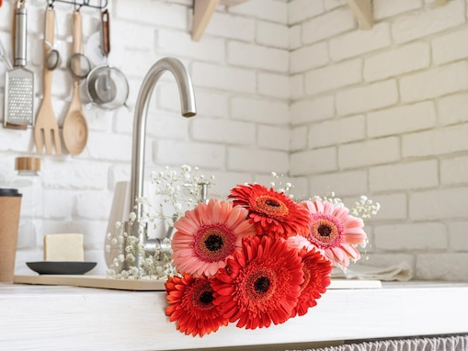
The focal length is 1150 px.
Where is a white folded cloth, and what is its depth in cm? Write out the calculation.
Pixel: (375, 272)
Edges: (332, 272), (411, 272)
Span in pixels = 411 - 332 = 79 px
Physical span: about 14.2 cm
Distance = focal length * physical span / span in pixels = 1150 * 14.2 / 79 = 206.7 cm
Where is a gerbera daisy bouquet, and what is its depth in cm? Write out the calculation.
Pixel: (258, 256)
Edges: (166, 291), (378, 209)
Span in pixels = sqrt((378 - 166)^2 + (291 - 209)^2) = 227 px
Physical span: about 29.5 cm
Distance = focal length * physical span / span in pixels = 1150 * 29.5 / 227 = 149.4 cm
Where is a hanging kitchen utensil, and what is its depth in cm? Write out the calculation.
Pixel: (47, 107)
Edges: (47, 152), (51, 5)
Span in pixels = sqrt((51 - 47)^2 + (152 - 5)^2) = 147 px
Physical span: about 27.3 cm
Distance = focal length * physical span / span in pixels = 1150 * 27.3 / 147 = 213.6 cm
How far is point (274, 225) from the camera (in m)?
1.502
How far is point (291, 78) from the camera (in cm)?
245.7
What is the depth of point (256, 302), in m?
1.467
